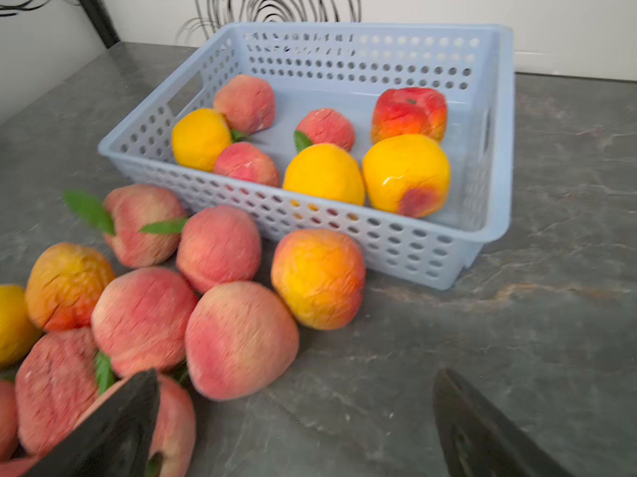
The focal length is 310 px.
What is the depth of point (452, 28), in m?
0.33
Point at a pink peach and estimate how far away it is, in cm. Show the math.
Position in the image: (240, 340)
Edge pixels: (186, 352), (295, 323)
Span in the image = √((295 - 186)² + (352 - 323)²) = 113 px
Physical span ≈ 6.9 cm
Distance = focal length × physical span / span in the image = 310 × 6.9 / 113 = 18.9 cm
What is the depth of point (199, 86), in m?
0.42
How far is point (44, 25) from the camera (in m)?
0.63
